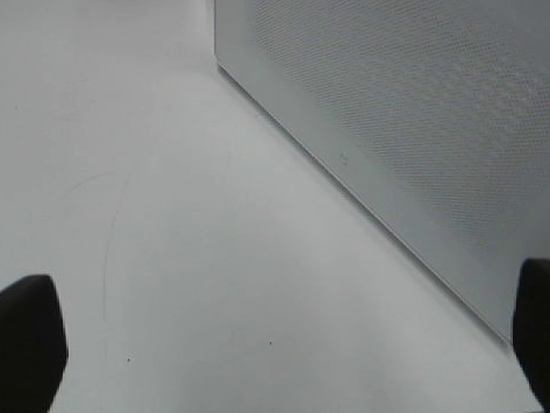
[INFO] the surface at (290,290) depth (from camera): 0.40 meters.
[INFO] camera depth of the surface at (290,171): 0.47 meters.
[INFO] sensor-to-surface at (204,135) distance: 0.49 meters.
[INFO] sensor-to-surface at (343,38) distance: 0.37 meters.
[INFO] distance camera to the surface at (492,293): 0.37 meters.
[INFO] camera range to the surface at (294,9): 0.40 meters.
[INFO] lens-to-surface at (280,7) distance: 0.42 meters.
